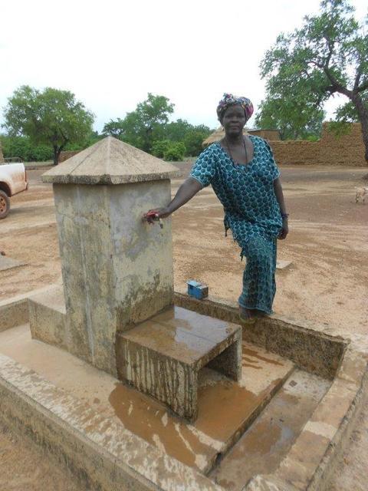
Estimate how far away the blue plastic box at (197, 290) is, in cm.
292.4
